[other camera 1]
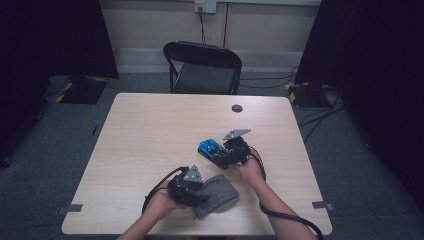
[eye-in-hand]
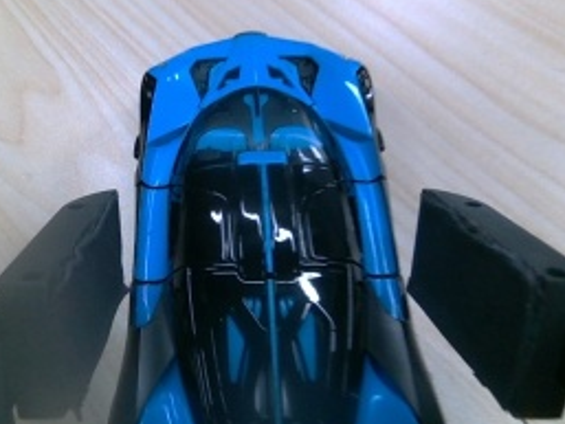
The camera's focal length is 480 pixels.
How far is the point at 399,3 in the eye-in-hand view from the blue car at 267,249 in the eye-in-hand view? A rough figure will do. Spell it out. Thirteen centimetres.
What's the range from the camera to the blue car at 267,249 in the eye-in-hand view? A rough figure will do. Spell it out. Ten centimetres.
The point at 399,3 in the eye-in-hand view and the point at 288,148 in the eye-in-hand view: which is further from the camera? The point at 399,3 in the eye-in-hand view.
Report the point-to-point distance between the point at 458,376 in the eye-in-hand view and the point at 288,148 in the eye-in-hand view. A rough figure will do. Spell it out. Seven centimetres.
